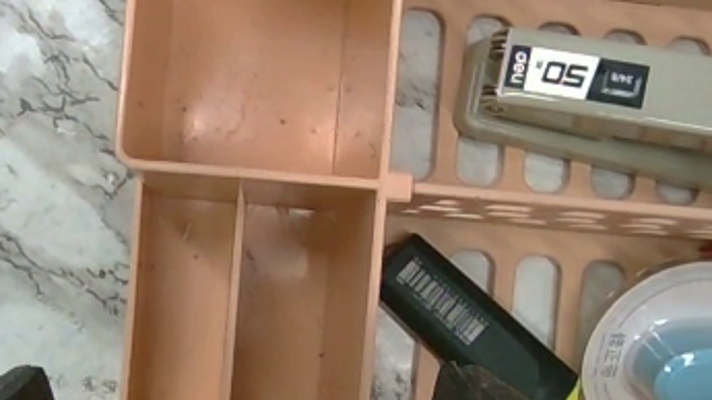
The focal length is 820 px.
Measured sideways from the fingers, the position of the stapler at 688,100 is 13 centimetres right.
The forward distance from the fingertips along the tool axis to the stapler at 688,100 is 11 centimetres.
